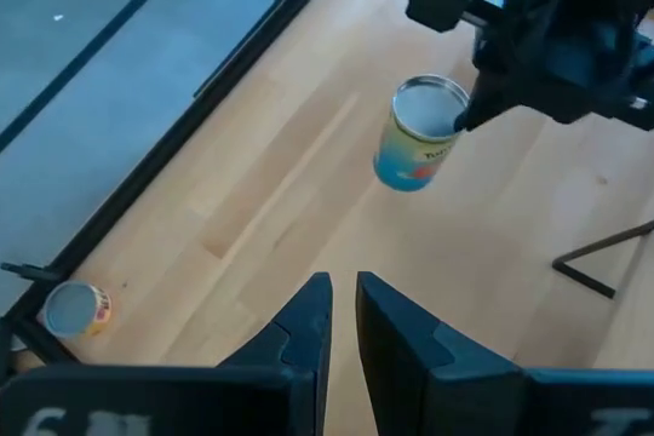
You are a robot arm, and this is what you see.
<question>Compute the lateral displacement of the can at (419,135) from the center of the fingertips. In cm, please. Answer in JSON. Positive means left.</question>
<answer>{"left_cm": -8.4}</answer>
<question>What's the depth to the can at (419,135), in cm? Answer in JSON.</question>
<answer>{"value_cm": 32.1}</answer>
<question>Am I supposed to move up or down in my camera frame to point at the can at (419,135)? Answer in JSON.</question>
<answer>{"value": "up"}</answer>
